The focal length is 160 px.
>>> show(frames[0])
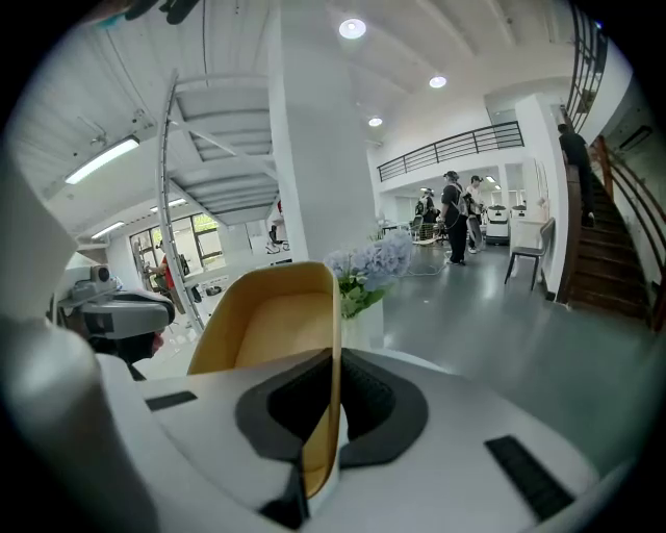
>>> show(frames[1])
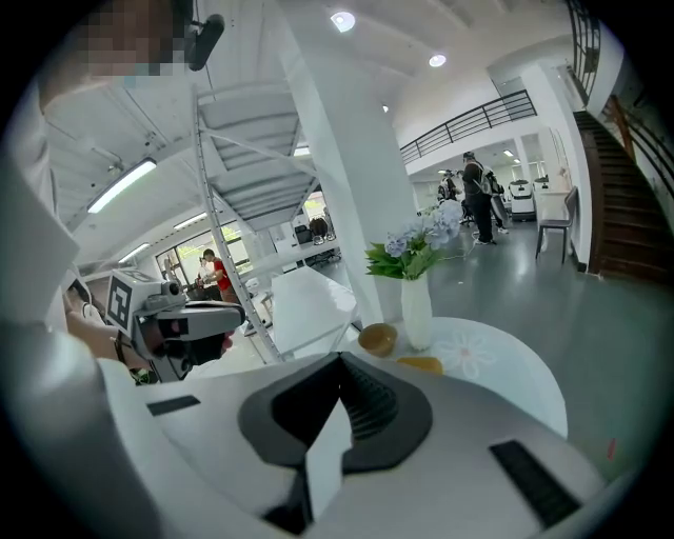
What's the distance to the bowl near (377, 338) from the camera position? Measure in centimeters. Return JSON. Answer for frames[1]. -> {"value_cm": 47.7}
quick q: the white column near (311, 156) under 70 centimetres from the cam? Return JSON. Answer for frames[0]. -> {"value": true}
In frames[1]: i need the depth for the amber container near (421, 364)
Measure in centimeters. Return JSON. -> {"value_cm": 31.8}
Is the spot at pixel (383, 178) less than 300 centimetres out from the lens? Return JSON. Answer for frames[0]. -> {"value": false}
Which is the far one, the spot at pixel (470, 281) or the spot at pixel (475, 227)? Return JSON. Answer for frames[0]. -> {"value": "spot at pixel (475, 227)"}
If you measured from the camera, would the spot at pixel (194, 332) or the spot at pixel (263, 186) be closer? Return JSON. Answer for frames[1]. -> {"value": "spot at pixel (194, 332)"}
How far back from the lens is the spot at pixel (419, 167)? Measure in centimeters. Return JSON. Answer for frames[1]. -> {"value_cm": 497.4}
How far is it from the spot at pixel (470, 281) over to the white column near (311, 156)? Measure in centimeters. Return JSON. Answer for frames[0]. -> {"value_cm": 230.0}
